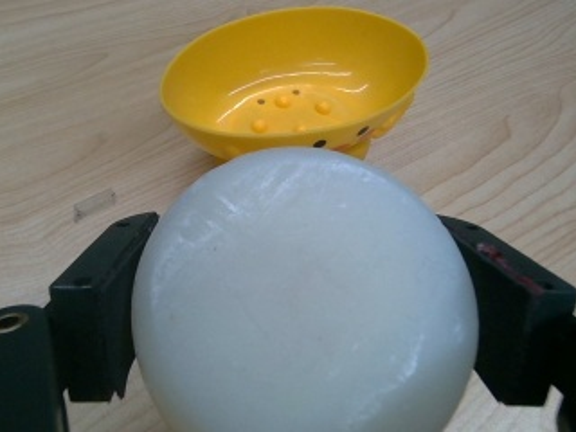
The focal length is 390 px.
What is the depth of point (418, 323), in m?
0.067
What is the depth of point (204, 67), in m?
0.182
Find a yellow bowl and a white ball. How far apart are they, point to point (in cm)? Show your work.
Yellow bowl: at (301, 76), depth ≈ 20.6 cm
White ball: at (306, 310), depth ≈ 6.7 cm
Difference across the image ≈ 9.2 cm
Depth difference = 20.6 − 6.7 = 13.9 cm
Straight-line distance = √(difference across the image² + depth difference²) = √(9.2² + 13.9²) = 16.7 cm
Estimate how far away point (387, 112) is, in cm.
16.2
